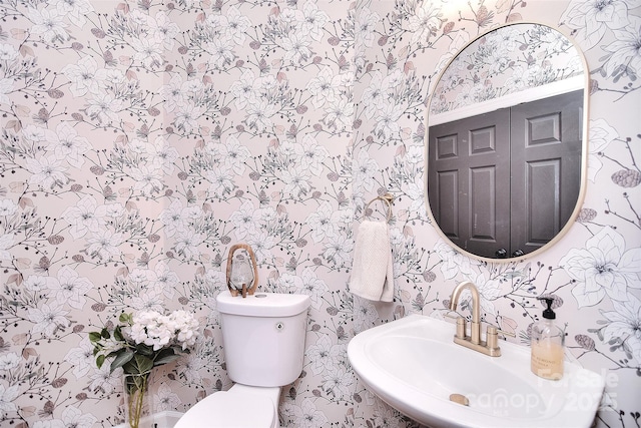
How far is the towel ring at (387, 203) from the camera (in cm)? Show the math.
Edge pixels: (364, 208), (391, 208)
Physical span: about 11.5 cm
Apparent span = 391 - 364 = 27 px
Focal length: about 310 px
Depth = focal length * physical span / apparent span = 310 * 11.5 / 27 = 132.0 cm
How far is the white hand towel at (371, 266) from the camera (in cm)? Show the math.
Edge pixels: (377, 220), (371, 301)
Physical span: about 31.8 cm
Apparent span = sqrt((377 - 371)^2 + (301 - 220)^2) = 81 px
Depth = focal length * physical span / apparent span = 310 * 31.8 / 81 = 121.7 cm
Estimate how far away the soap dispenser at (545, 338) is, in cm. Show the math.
Edge pixels: (547, 297), (547, 379)
Physical span: about 20.3 cm
Apparent span = 379 - 297 = 82 px
Depth = focal length * physical span / apparent span = 310 * 20.3 / 82 = 76.7 cm
